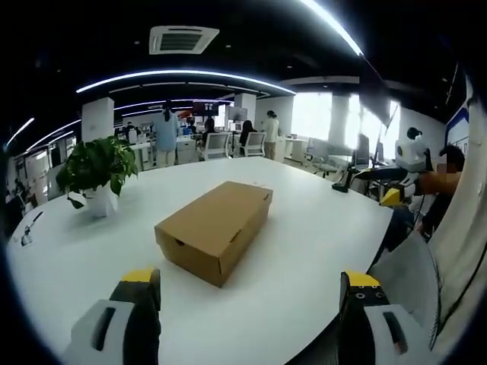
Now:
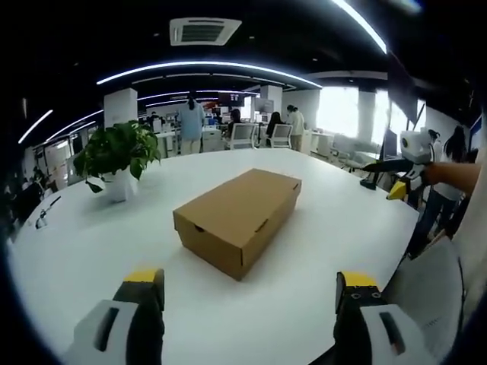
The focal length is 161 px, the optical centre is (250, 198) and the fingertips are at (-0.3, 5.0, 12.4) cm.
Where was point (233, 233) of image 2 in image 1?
[211, 244]
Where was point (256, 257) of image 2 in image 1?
[232, 265]
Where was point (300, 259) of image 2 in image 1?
[276, 265]
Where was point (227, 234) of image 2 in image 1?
[205, 245]
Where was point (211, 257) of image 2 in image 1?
[191, 267]
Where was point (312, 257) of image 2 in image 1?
[287, 262]
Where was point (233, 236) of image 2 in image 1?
[210, 246]
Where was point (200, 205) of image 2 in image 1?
[179, 220]
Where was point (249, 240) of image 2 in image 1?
[224, 250]
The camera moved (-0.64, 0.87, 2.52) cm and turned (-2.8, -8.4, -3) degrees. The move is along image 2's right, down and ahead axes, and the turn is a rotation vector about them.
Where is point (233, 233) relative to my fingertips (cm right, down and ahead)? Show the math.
In image 1: (211, 244)
Lens distortion: small
Without the rotation = (211, 244) rotated by (2.8, 8.4, 3) degrees = (234, 233)
Shift in x = 234 - 233 = 1 px, too small to triangulate
Estimated depth ≈ 23.0 cm
Right of the camera ≈ -2.5 cm
Down from the camera ≈ 5.2 cm
Offset = (right, down, depth) - fingertips = (-2.5, 5.2, 23.0) - (-0.3, 5.0, 12.4) = (-2.2, 0.2, 10.6) cm
Between the fingers? no
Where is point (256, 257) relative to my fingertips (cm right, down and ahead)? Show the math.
In image 1: (232, 265)
Lens distortion: small
Without the rotation = (232, 265) rotated by (2.8, 8.4, 3) degrees = (253, 255)
Shift in x = 253 - 256 = -3 px, too small to triangulate
Estimated depth ≈ 27.9 cm
Right of the camera ≈ 0.9 cm
Down from the camera ≈ 10.8 cm
Offset = (right, down, depth) - fingertips = (0.9, 10.8, 27.9) - (-0.3, 5.0, 12.4) = (1.2, 5.8, 15.5) cm
Between the fingers? no
